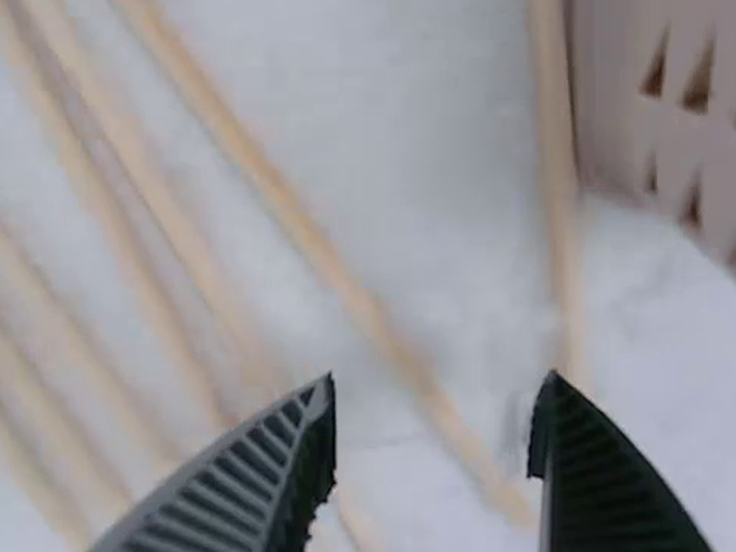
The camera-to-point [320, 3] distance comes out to 5 inches.
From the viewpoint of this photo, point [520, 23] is 5 inches away.
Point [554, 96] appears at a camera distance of 5 inches.
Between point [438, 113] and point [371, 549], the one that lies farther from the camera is point [371, 549].
